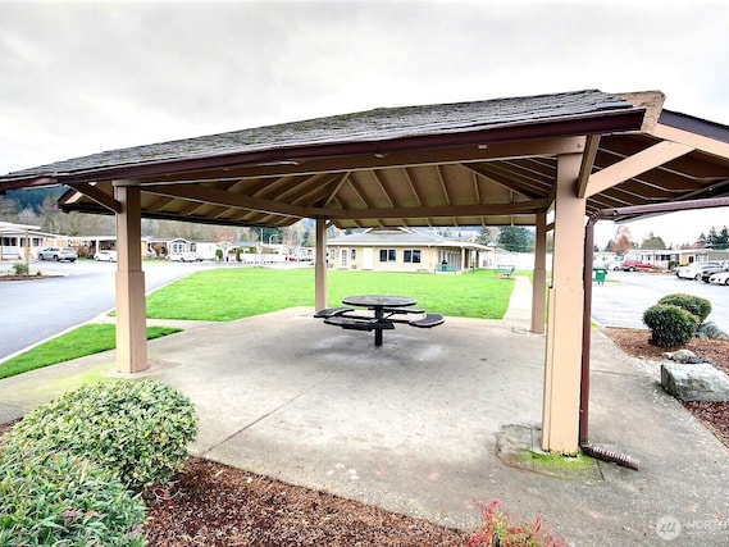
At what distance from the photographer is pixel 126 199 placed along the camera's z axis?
5.39 m

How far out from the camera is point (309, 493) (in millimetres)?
2782

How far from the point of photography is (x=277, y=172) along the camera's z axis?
14.5 feet

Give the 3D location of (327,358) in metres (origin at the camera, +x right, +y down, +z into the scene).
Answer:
(-0.63, 1.44, 6.57)

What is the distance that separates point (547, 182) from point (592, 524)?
206 inches

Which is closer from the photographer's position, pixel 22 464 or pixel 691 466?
pixel 22 464

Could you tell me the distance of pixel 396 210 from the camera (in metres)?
9.43

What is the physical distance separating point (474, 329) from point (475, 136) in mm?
6891

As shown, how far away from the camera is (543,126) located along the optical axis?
2.64 metres

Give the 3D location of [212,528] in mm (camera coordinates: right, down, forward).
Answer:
(-946, 1582, 2398)

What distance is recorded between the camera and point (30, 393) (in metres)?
4.82

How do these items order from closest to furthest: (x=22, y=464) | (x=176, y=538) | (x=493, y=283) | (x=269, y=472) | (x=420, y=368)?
(x=22, y=464) → (x=176, y=538) → (x=269, y=472) → (x=420, y=368) → (x=493, y=283)

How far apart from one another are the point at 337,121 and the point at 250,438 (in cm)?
516

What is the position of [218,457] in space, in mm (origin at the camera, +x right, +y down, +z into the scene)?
(-1242, 1568, 3286)

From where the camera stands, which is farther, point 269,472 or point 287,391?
point 287,391

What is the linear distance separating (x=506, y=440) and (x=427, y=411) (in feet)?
3.09

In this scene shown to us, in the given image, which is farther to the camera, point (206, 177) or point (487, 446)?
point (206, 177)

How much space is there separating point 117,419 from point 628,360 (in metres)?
7.49

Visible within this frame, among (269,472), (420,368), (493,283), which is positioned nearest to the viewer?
(269,472)

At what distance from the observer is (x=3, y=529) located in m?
1.24

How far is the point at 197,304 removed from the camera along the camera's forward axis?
44.3 feet

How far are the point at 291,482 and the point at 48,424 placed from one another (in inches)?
64.4

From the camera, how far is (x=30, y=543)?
4.02ft
